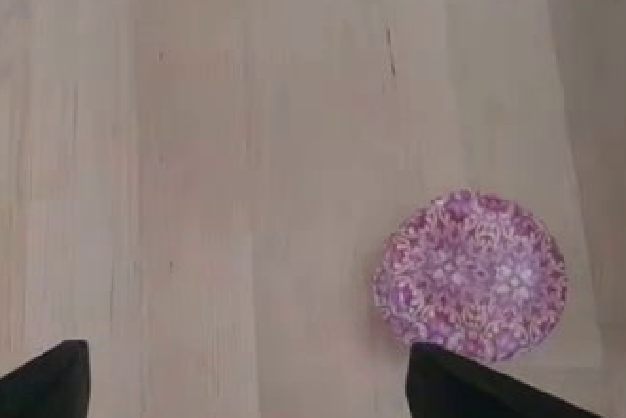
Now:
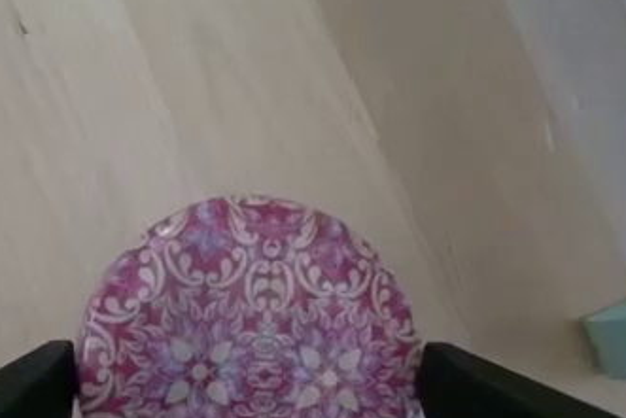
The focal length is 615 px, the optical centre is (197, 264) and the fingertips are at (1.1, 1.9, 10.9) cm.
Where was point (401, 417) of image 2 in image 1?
[552, 307]
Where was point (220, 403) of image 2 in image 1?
[457, 283]
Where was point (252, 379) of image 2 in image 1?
[474, 275]
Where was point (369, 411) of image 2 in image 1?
[534, 300]
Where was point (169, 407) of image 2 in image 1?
[433, 280]
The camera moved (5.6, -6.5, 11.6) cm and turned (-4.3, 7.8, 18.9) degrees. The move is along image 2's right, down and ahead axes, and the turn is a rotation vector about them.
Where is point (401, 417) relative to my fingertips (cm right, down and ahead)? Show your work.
In image 1: (552, 307)
Lens distortion: small
Without the rotation = (552, 307) rotated by (4.3, -7.8, -18.9) degrees = (438, 163)
Shift in y = 163 - 417 = -254 px
Pixels from centre = 163 - 264 = -101 px
Depth = (focal length · move down - pixels from centre · move ahead) / shift = (615 · (-6.5) - (-101) · 11.6) / (-254) = (-3997.5 - (-1171.6)) / (-254) = -2825.9 / (-254) = 11.1 cm
Right of the camera = (x - centre x) · depth / focal length = (401 - 197) · 11.1 / 615 = 3.7 cm
Down from the camera = (y - centre y) · depth / focal length = (417 - 264) · 11.1 / 615 = 2.8 cm
Offset = (right, down, depth) - fingertips = (3.7, 2.8, 11.1) - (1.1, 1.9, 10.9) = (2.6, 0.9, 0.2) cm
Between the fingers? maybe
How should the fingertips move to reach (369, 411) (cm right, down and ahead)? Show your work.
In image 1: (534, 300)
Lens distortion: small
Without the rotation = (534, 300) rotated by (4.3, -7.8, -18.9) degrees = (421, 162)
Shift in y = 162 - 411 = -249 px
Pixels from centre = 162 - 264 = -102 px
Depth = (focal length · move down - pixels from centre · move ahead) / shift = (615 · (-6.5) - (-102) · 11.6) / (-249) = (-3997.5 - (-1183.2)) / (-249) = -2814.3 / (-249) = 11.3 cm
Right of the camera = (x - centre x) · depth / focal length = (369 - 197) · 11.3 / 615 = 3.2 cm
Down from the camera = (y - centre y) · depth / focal length = (411 - 264) · 11.3 / 615 = 2.7 cm
Offset = (right, down, depth) - fingertips = (3.2, 2.7, 11.3) - (1.1, 1.9, 10.9) = (2.1, 0.8, 0.4) cm
Between the fingers? maybe
